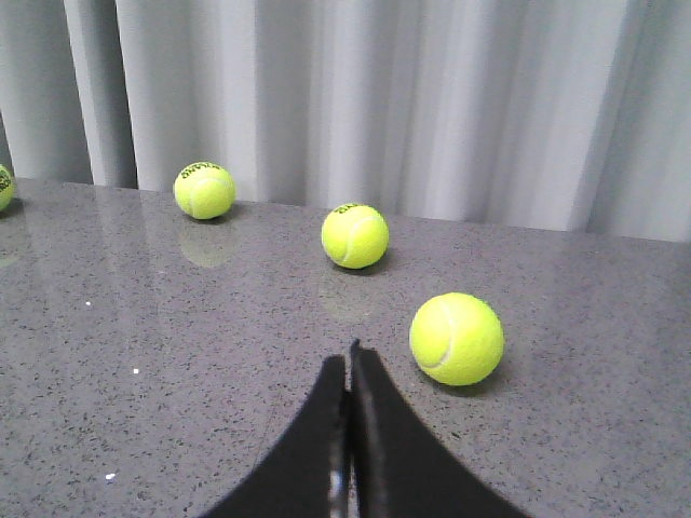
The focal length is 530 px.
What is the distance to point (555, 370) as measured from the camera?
416 mm

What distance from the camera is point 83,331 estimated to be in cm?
43.1

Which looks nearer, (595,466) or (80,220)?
(595,466)

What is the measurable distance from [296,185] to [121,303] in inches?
12.22

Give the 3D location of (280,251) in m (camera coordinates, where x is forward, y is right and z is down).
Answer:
(0.573, -0.067, 0.006)

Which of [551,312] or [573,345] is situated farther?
[551,312]

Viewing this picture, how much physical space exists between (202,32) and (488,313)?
1.585 ft

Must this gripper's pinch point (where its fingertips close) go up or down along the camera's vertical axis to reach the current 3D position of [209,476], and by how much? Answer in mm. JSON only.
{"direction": "down", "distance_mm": 102}

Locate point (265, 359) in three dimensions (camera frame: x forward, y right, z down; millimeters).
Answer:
(410, -59, 87)

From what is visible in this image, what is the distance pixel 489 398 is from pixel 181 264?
12.67 inches

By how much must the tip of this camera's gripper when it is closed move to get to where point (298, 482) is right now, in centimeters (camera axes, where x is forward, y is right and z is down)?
(-4.8, -0.9, -0.2)

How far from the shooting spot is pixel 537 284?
53.9cm

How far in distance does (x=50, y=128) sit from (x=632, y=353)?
0.721m

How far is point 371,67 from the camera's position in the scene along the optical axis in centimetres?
61.6

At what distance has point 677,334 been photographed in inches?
18.52

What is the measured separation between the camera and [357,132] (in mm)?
648

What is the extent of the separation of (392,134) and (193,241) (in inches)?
10.87

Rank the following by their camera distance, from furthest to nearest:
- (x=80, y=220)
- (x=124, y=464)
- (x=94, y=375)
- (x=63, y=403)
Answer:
(x=80, y=220) → (x=94, y=375) → (x=63, y=403) → (x=124, y=464)

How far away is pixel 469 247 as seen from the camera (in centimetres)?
61.0

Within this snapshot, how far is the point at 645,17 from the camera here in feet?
1.905

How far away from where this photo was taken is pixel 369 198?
696 millimetres

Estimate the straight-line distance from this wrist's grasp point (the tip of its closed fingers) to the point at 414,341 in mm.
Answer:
280

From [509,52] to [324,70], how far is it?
0.213 m

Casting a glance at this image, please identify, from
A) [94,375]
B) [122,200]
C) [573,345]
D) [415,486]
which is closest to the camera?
[415,486]

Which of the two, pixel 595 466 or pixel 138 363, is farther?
pixel 138 363

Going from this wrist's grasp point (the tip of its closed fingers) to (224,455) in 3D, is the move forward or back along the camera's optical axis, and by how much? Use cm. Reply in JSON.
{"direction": "forward", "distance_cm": 21.1}

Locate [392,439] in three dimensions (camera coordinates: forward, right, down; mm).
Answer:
(79, 7, 29)
